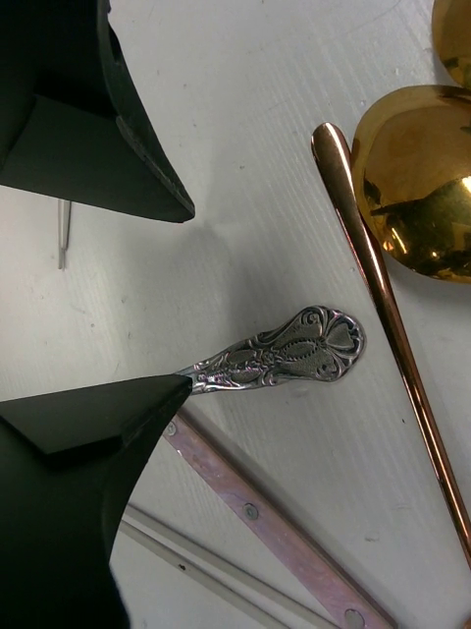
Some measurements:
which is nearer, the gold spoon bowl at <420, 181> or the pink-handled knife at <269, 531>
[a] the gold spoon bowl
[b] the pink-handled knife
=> a
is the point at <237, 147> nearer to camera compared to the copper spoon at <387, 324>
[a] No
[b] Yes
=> a
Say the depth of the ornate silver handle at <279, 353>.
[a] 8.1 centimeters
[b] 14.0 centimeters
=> b
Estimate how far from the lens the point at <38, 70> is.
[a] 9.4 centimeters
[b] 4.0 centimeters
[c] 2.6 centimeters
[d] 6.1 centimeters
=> d
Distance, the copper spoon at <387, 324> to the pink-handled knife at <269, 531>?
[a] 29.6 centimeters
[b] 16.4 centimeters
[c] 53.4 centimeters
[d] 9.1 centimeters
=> d
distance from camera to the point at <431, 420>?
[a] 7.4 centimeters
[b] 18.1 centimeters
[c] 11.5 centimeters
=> c
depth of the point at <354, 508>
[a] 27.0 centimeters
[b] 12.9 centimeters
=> b
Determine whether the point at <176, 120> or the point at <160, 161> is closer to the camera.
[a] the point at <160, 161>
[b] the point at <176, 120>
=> a
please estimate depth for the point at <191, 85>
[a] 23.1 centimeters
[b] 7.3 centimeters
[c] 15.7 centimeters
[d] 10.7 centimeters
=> c
